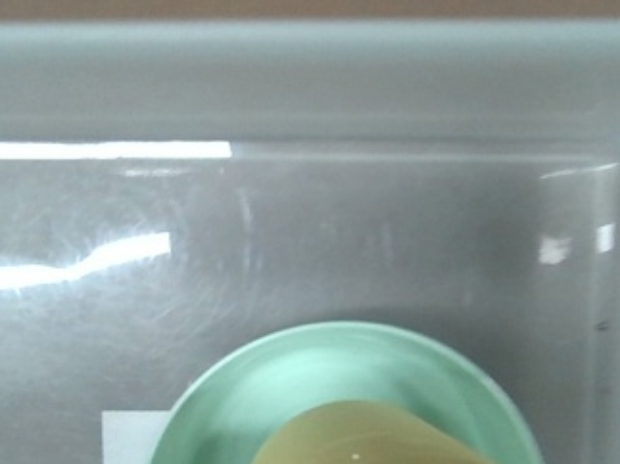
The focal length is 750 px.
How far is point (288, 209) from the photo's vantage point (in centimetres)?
25.3

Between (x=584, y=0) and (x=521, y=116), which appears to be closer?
(x=521, y=116)

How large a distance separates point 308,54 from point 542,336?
14.5 centimetres

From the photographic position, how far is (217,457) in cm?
24.4

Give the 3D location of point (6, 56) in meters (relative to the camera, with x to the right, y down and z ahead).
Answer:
(-0.064, -0.037, 0.160)

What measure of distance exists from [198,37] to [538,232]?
149mm

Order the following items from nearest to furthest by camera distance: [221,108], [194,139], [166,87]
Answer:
[166,87] < [221,108] < [194,139]

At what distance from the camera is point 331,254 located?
254 millimetres

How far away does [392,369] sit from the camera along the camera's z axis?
24.3 cm

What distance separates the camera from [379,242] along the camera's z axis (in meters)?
0.255

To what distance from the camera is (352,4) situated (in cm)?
25.4

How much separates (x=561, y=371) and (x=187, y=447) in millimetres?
131

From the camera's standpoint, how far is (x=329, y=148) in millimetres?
253

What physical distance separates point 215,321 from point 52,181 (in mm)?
72

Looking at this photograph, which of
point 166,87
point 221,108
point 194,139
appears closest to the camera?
point 166,87

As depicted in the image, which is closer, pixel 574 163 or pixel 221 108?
pixel 221 108

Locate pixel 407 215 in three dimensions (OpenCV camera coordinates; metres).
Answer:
(0.033, -0.005, 0.255)

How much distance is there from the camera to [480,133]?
0.242 metres

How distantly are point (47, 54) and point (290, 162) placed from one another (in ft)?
0.353

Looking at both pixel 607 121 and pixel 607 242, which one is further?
pixel 607 242

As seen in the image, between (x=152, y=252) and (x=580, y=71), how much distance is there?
0.473 ft

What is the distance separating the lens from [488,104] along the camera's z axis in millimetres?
203

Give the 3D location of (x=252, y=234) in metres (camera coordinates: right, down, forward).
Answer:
(-0.020, 0.001, 0.253)
